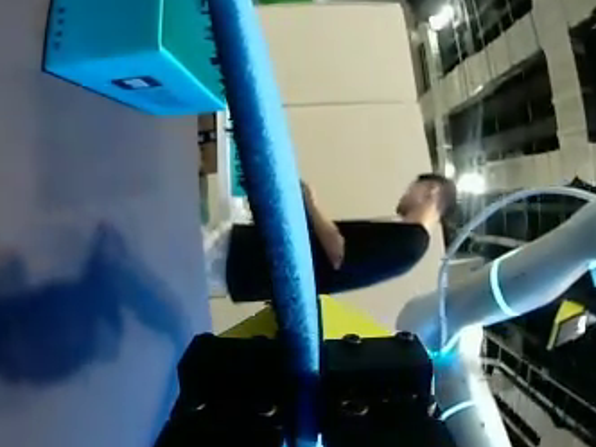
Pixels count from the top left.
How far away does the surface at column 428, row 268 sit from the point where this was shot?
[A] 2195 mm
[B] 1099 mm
[A]
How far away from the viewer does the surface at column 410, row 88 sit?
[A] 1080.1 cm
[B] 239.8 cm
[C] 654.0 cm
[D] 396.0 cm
[B]
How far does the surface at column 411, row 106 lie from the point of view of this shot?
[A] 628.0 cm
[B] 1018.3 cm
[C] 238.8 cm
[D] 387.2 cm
[C]
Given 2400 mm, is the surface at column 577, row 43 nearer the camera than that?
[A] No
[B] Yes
[A]
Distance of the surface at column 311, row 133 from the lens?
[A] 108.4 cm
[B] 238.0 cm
[B]
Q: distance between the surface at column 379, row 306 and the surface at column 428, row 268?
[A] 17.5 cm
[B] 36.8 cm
[B]
